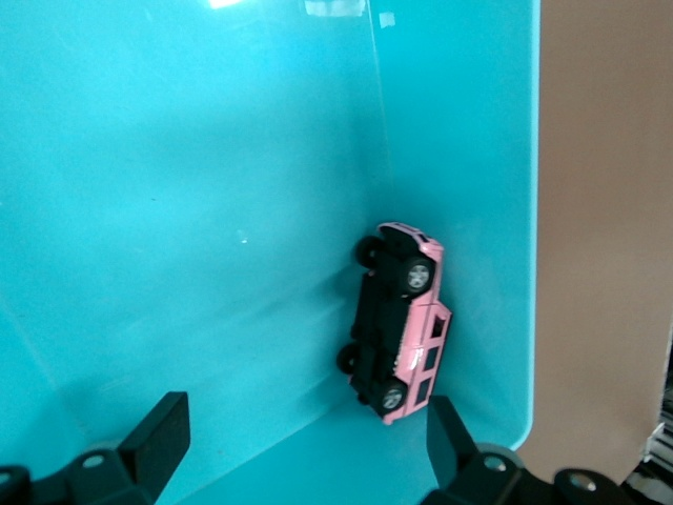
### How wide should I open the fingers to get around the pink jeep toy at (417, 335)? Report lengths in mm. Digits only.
61

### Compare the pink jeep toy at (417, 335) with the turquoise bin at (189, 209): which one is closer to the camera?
turquoise bin

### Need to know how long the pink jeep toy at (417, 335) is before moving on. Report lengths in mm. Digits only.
120

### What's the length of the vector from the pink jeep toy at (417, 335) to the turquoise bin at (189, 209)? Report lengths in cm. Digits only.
15.1

